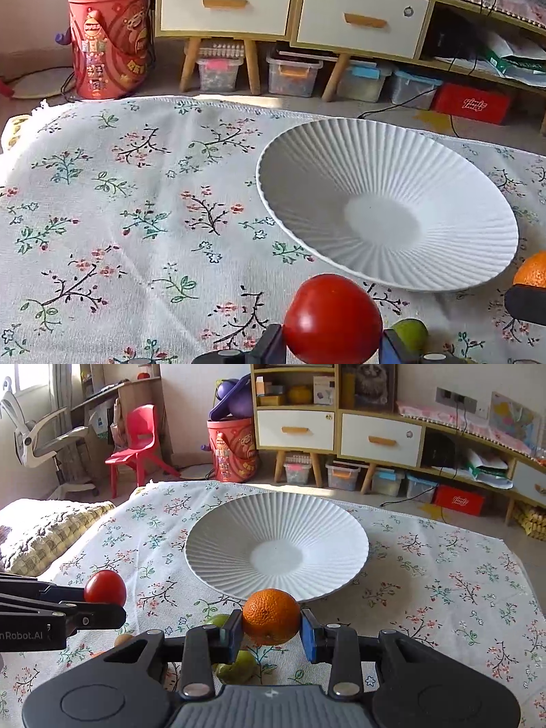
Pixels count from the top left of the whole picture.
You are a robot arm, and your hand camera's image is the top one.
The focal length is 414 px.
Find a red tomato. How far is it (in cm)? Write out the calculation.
Position in the image: (331, 320)
Endpoints: (291, 303), (378, 346)
Size in pixels = sqrt((378 - 291)^2 + (346 - 303)^2) = 97 px
Real size ≈ 3.4 cm
Distance = focal length * real size / size in pixels = 414 * 3.4 / 97 = 14.5 cm
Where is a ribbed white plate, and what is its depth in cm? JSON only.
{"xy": [455, 190], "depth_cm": 35.0}
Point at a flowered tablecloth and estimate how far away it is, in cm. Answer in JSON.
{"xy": [84, 250], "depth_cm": 24.8}
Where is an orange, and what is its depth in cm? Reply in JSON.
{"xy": [543, 271], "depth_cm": 18.7}
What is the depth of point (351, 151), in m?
0.358
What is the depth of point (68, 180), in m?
0.289
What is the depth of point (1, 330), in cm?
18.7
